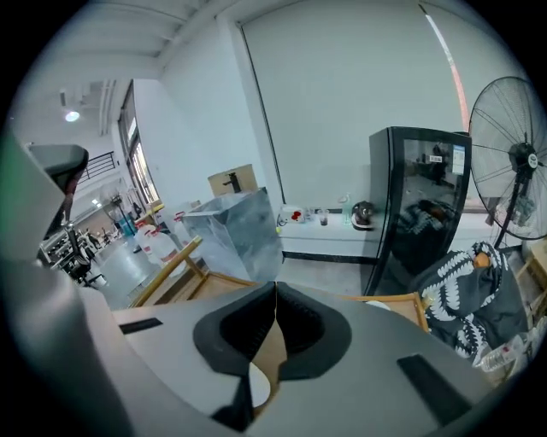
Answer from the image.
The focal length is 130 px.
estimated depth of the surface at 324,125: 33.2 inches
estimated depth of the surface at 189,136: 44.2 inches
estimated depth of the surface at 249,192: 39.7 inches
